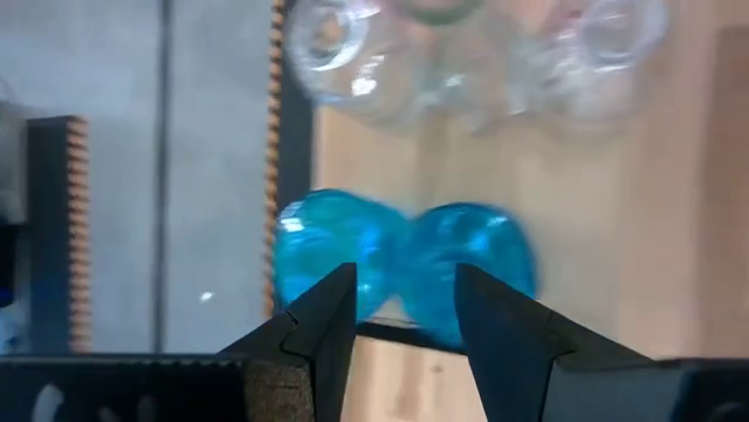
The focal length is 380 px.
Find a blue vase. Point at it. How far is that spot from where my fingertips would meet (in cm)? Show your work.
Where the fingertips would meet: at (412, 280), depth ≈ 11.0 cm
Blue vase: at (336, 227), depth ≈ 17.9 cm
Forward = object depth − fingertip depth = 17.9 − 11.0 = 6.9 cm
Right of the fingertips ≈ -2.9 cm
Down from the fingertips ≈ -1.3 cm
Total distance = √(forward² + right² + down²) = √(6.9² + (-2.9)² + (-1.3)²) = 7.6 cm
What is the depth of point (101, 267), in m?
1.831
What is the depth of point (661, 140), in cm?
32.2
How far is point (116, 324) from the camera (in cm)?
179.9
